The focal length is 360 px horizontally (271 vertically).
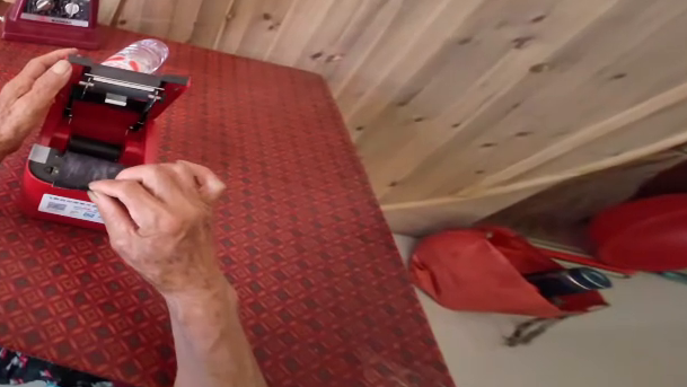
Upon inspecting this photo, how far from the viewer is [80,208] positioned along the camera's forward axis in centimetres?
28.6

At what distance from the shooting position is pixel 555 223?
2608 millimetres

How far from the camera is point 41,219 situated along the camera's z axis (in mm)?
307

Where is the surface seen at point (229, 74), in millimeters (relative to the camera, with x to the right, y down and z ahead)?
(-134, -274, 701)

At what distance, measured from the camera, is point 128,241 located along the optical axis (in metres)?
0.25

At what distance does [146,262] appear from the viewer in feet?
0.82

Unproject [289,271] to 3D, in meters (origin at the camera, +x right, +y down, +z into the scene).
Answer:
(-0.039, 0.114, 0.478)

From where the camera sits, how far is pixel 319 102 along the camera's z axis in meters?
0.78

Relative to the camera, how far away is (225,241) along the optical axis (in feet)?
1.46

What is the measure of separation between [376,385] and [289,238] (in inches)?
6.62

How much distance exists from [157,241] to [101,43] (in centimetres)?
55.6

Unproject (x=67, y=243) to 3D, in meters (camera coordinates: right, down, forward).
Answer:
(-0.213, 0.081, 0.315)

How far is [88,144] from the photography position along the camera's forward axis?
0.35m

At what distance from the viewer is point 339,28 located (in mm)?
969
